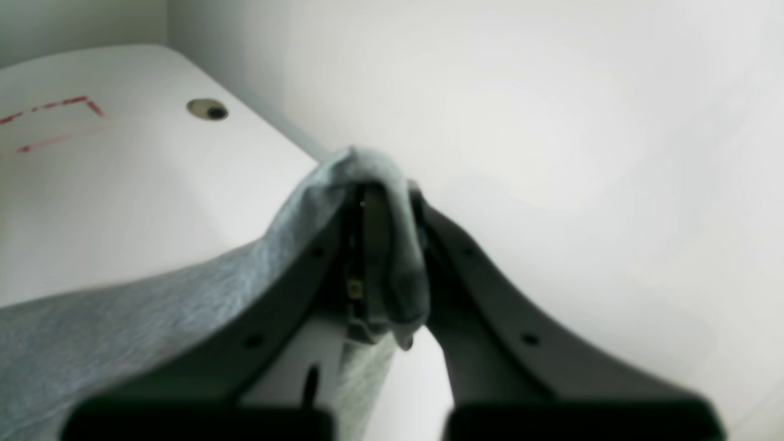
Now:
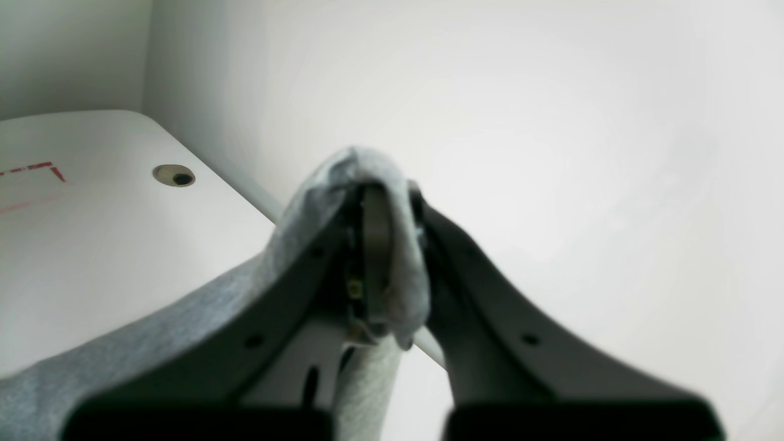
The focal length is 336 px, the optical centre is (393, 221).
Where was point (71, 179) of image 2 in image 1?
[108, 112]
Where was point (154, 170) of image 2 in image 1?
[188, 104]
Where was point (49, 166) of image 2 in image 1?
[85, 101]
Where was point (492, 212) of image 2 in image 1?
[548, 133]
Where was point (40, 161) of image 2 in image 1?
[75, 95]
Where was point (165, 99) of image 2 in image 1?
[190, 34]
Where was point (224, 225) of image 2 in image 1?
[260, 159]
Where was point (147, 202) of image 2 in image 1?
[183, 135]
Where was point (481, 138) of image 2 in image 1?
[538, 45]
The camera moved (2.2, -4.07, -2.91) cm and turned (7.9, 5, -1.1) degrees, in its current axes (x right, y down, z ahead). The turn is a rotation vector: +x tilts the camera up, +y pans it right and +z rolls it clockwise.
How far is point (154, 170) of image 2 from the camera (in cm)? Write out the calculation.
In image 1: (188, 104)
Lens distortion: small
With the camera's turn undone = (188, 104) rotated by (-7.9, -5, 1.1) degrees = (157, 144)
Disparity in y = 144 - 170 = -26 px
Pixels from centre = 144 - 221 = -77 px
Depth = (focal length * move down - pixels from centre * move ahead) / disparity = (336 * (-4.07) - (-77) * (-2.91)) / (-26) = (-1367.52 - 224.07) / (-26) = -1591.59 / (-26) = 61.2 cm
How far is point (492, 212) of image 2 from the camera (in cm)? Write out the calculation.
In image 1: (548, 133)
Lens distortion: small
With the camera's turn undone = (548, 133) rotated by (-7.9, -5, 1.1) degrees = (512, 186)
Disparity in y = 186 - 212 = -26 px
Pixels from centre = 186 - 221 = -35 px
Depth = (focal length * move down - pixels from centre * move ahead) / disparity = (336 * (-4.07) - (-35) * (-2.91)) / (-26) = (-1367.52 - 101.85) / (-26) = -1469.37 / (-26) = 56.5 cm
